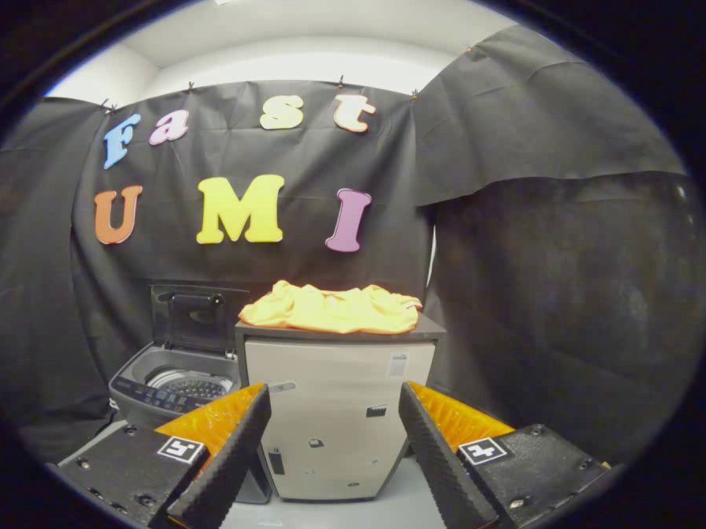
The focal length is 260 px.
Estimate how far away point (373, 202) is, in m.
0.987
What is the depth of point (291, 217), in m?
0.959
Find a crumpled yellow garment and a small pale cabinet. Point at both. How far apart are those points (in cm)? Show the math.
Crumpled yellow garment: pixel (333, 309), depth: about 49.0 cm
Small pale cabinet: pixel (337, 418), depth: about 46.4 cm
Difference across the image: about 26.5 cm
Depth difference = 49.0 - 46.4 = 2.6 cm
Total distance = sqrt(difference across the image^2 + depth difference^2) = sqrt(26.5^2 + 2.6^2) = 26.6 cm
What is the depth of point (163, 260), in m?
0.915
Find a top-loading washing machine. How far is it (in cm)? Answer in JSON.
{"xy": [175, 387], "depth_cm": 59.8}
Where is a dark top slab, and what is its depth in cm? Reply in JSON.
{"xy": [428, 328], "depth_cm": 45.3}
